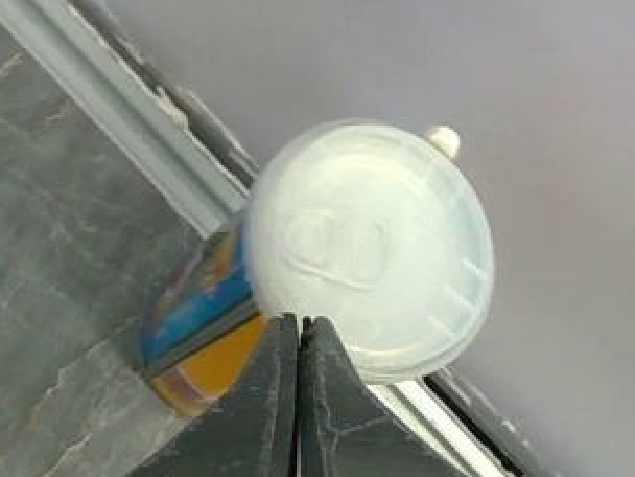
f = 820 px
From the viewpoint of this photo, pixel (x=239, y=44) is 0.348 m away.
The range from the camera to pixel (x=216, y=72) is 0.375 m.
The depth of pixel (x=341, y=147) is 0.203 m.
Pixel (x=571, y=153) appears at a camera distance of 0.267 m.
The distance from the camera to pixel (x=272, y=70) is 0.346 m.
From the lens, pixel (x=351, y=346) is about 0.190 m away.
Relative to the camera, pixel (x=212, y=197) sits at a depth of 0.393 m.
